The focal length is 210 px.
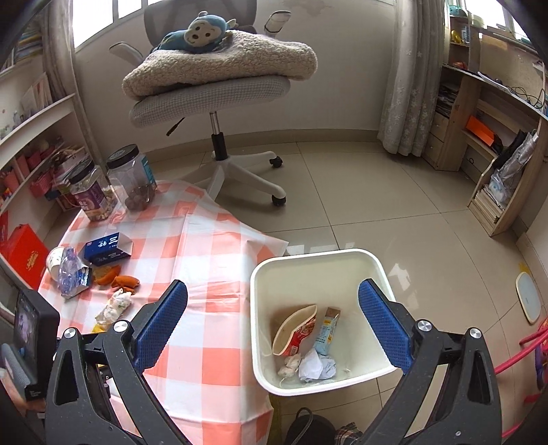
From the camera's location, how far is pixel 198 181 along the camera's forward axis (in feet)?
2.878

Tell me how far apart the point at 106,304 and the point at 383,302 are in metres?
0.415

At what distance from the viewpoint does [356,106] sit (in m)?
1.158

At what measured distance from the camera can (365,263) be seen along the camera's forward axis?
1.169 ft

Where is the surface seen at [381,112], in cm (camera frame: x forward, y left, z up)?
(117.4, -73.7, 77.1)

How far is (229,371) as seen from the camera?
230 millimetres

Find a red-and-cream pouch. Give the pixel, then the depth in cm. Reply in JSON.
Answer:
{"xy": [295, 332], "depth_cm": 43.1}

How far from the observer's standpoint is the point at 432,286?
0.553 meters

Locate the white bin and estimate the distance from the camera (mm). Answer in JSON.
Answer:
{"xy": [377, 267], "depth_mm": 333}

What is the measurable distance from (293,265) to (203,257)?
0.164 metres

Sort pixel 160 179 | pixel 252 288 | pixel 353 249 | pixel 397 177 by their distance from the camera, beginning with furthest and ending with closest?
pixel 160 179
pixel 397 177
pixel 353 249
pixel 252 288

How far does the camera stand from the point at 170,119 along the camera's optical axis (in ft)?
1.496

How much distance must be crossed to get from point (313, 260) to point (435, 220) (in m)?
0.789

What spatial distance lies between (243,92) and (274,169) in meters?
0.619

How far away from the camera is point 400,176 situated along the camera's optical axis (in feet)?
3.328

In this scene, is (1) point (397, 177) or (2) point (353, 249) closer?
(2) point (353, 249)

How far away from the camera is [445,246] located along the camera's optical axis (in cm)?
66.1

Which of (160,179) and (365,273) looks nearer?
(365,273)

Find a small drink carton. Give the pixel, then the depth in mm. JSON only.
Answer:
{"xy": [327, 329], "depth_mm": 455}

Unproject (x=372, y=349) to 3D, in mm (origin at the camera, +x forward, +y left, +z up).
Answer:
(323, -191, -243)
